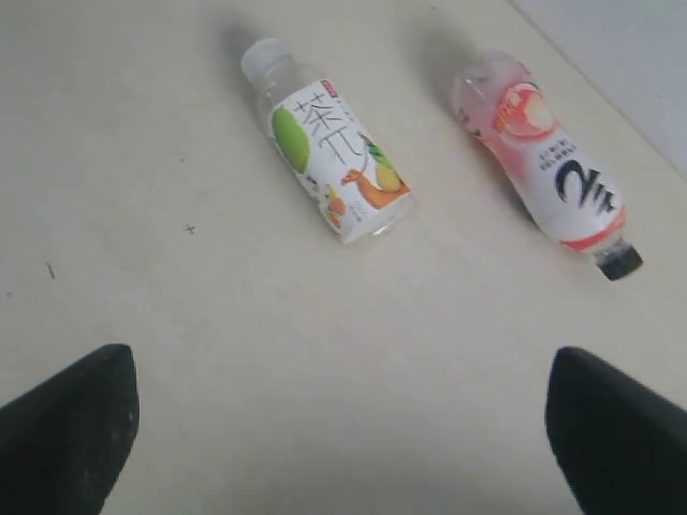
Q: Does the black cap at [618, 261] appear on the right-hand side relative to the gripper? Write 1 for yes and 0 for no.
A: 1
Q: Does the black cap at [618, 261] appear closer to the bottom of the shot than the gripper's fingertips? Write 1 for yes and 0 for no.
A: 0
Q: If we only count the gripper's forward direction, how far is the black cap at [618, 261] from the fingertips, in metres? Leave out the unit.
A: 0.291
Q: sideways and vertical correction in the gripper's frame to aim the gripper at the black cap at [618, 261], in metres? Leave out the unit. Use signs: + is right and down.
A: [0.225, 0.094]
